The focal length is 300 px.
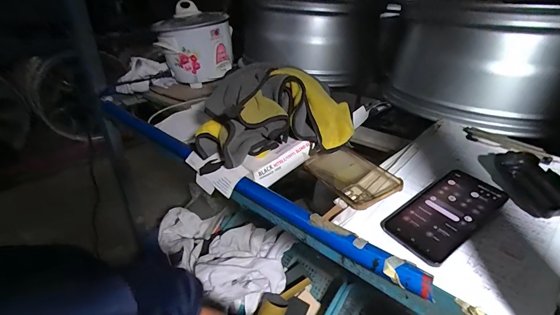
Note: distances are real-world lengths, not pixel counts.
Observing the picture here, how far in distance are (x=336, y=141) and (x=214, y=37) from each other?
455 millimetres

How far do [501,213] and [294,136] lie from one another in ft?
0.997

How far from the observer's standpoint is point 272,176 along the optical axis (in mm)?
475

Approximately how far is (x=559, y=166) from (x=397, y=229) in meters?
0.272

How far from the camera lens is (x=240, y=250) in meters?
0.916

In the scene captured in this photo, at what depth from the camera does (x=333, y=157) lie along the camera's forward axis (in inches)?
22.01

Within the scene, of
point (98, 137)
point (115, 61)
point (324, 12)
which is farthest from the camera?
point (115, 61)

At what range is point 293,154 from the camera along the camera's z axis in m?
0.495

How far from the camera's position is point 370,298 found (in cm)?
79.4

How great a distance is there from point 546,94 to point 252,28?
2.589ft

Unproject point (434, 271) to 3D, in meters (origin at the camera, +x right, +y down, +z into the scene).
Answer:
(0.169, 0.124, 0.330)

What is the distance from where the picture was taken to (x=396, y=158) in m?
0.500

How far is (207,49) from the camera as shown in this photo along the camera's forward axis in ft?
2.521

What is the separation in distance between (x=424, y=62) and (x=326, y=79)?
0.279 meters

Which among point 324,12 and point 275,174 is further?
point 324,12

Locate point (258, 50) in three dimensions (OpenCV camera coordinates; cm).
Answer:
(-7.5, -37.3, 106.1)

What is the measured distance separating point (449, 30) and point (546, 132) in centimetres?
32.8

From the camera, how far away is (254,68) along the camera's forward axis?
54.3 centimetres

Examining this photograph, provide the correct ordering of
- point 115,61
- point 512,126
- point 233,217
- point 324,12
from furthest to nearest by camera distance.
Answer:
1. point 115,61
2. point 233,217
3. point 324,12
4. point 512,126

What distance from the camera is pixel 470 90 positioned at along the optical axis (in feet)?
2.399

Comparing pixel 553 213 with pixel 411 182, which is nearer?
pixel 553 213

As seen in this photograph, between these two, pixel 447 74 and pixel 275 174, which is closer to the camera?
pixel 275 174

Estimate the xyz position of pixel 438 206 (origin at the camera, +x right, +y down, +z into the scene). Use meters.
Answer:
(0.207, 0.065, 0.396)
